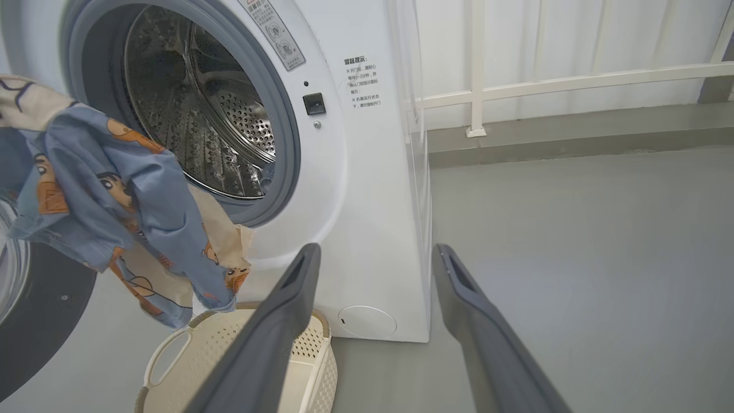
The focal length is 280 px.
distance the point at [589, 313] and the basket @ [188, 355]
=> 29.2 inches.
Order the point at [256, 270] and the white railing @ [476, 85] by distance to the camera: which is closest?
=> The point at [256, 270].
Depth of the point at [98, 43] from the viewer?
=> 13.1 inches.
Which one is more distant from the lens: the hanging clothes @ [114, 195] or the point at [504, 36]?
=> The point at [504, 36].
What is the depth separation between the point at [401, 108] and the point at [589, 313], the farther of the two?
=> 8.8 inches.
